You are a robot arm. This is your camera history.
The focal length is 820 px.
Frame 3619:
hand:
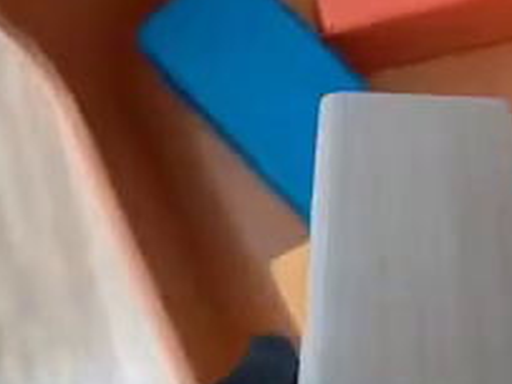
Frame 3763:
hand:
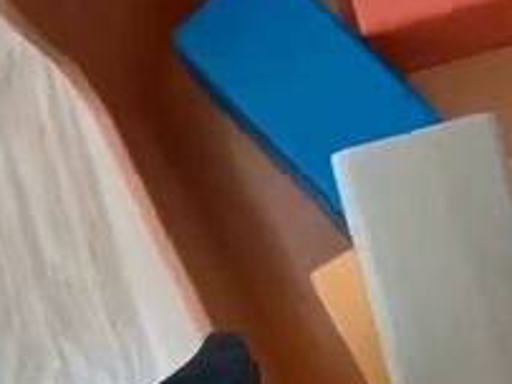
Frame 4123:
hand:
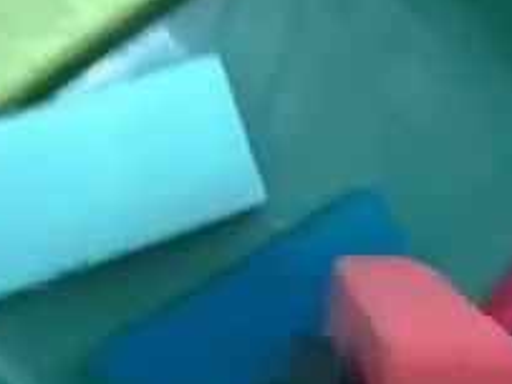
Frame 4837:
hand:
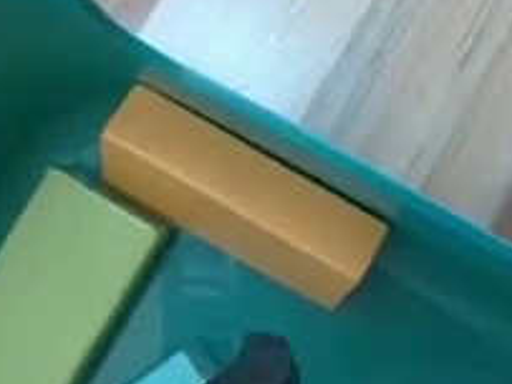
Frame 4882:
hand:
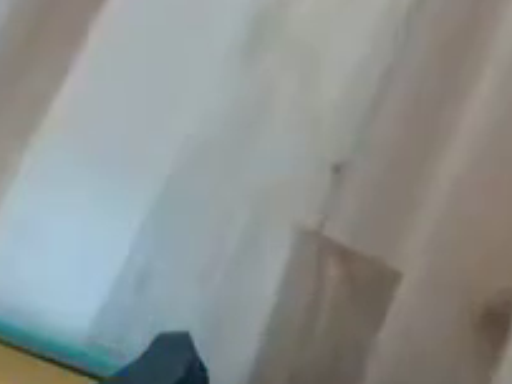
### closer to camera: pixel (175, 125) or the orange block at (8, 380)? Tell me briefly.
The nearer one is the orange block at (8, 380).

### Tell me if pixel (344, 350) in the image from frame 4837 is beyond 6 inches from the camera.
yes

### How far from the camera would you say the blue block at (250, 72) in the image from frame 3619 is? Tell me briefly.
That's 7.1 inches.

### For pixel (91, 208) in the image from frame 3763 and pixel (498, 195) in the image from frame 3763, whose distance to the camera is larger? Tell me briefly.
The farther one is pixel (91, 208) in the image from frame 3763.

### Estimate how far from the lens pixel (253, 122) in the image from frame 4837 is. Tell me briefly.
Somewhere near 6.1 inches.

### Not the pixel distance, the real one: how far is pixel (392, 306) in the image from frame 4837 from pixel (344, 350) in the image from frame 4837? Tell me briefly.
Around 0.6 inches, point to point.

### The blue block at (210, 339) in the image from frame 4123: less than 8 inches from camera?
yes

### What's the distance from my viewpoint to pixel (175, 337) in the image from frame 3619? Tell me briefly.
Its depth is about 5.8 inches.

